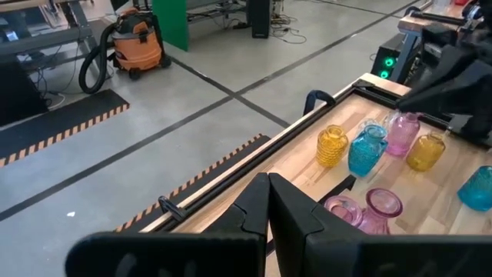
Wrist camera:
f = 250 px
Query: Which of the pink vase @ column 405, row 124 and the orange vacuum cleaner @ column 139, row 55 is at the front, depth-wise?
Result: The pink vase, by the look of it.
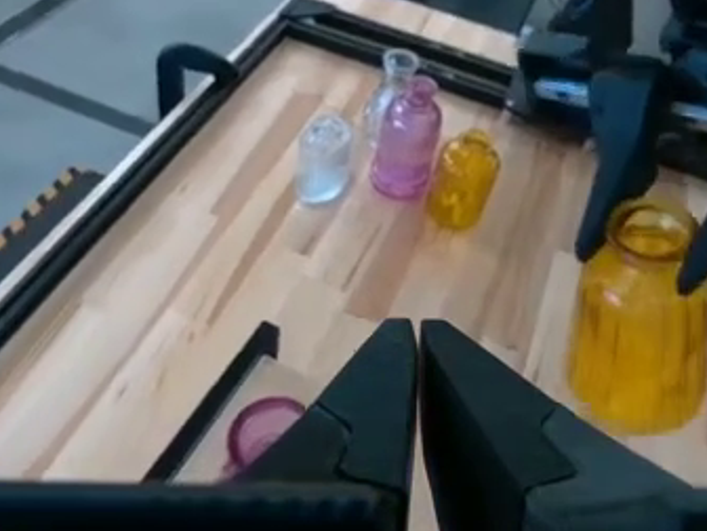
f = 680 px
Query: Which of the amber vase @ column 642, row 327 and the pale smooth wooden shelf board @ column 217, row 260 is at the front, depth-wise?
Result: The amber vase, by the look of it.
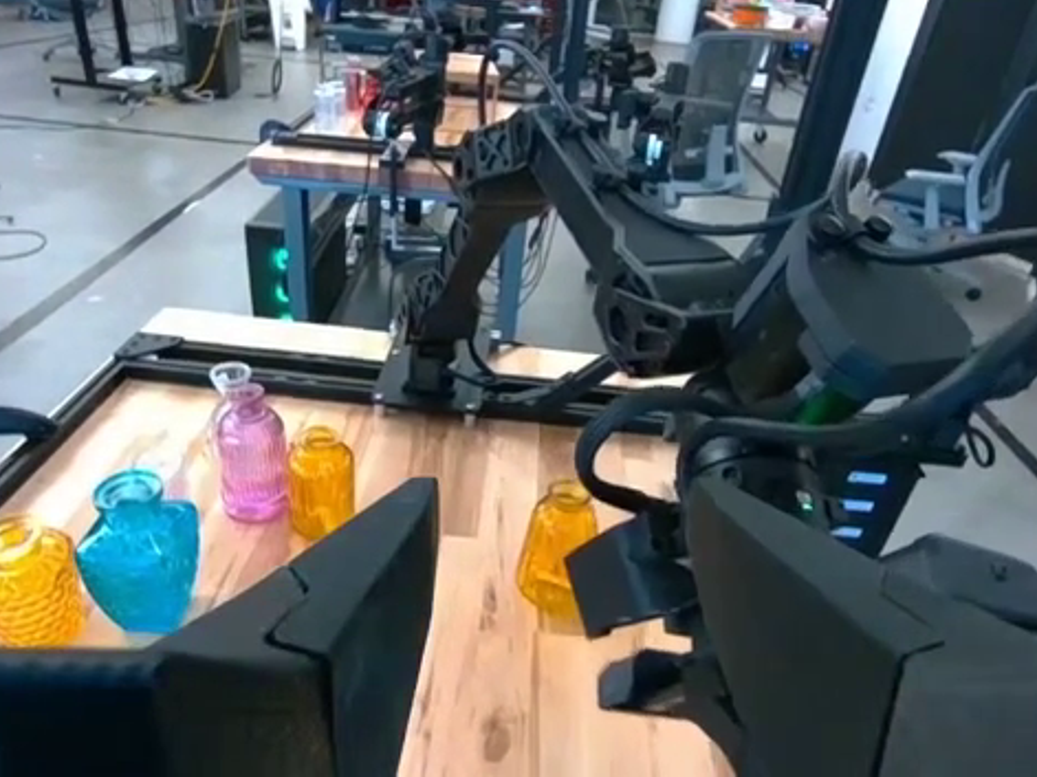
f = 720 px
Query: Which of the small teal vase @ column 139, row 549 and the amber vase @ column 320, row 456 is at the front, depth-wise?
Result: The small teal vase, by the look of it.
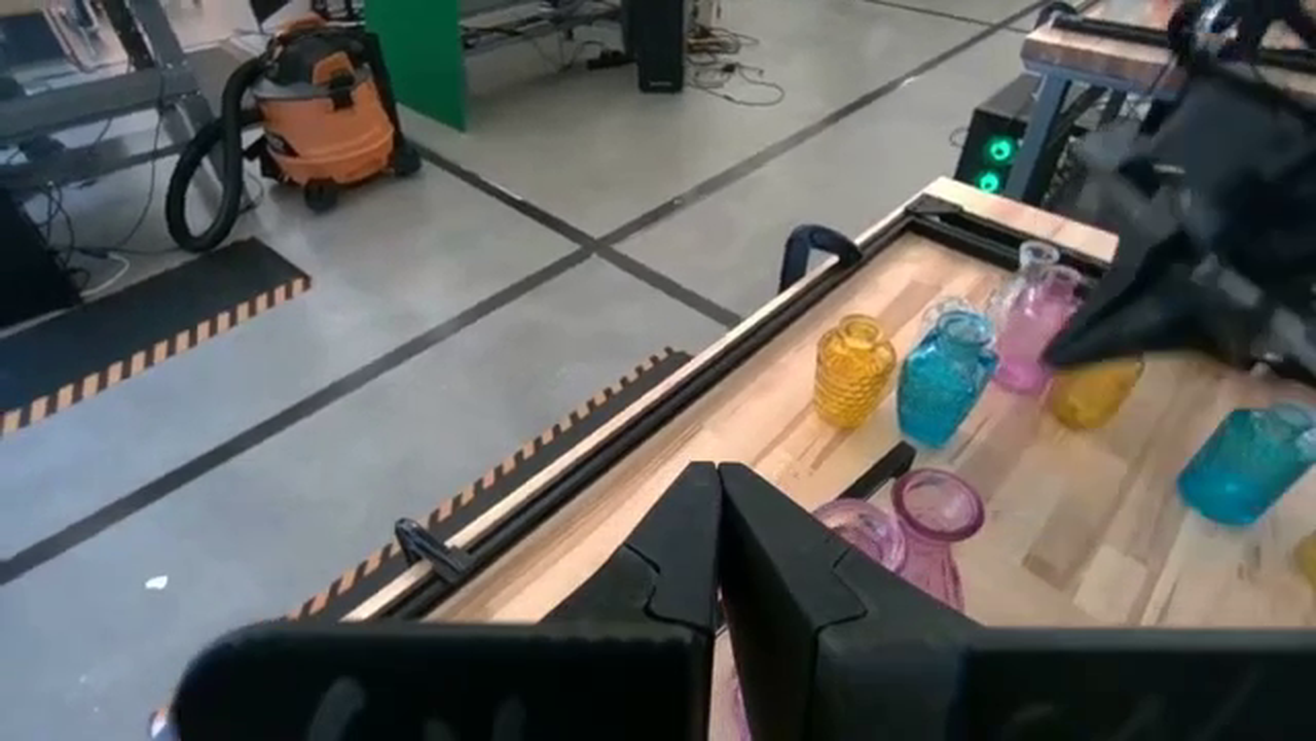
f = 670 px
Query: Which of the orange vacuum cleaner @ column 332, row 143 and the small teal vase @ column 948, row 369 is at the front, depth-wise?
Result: The small teal vase, by the look of it.
